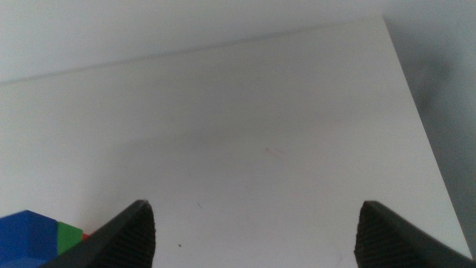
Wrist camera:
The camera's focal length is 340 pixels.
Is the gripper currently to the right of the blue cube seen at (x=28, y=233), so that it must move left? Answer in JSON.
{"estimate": true}
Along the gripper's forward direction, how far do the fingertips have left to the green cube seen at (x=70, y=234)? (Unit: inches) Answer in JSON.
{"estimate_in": 9.8}
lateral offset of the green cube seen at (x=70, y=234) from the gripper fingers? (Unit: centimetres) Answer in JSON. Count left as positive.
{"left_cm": 21.5}
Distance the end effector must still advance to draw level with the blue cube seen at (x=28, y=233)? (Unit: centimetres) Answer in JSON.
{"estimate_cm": 20.2}
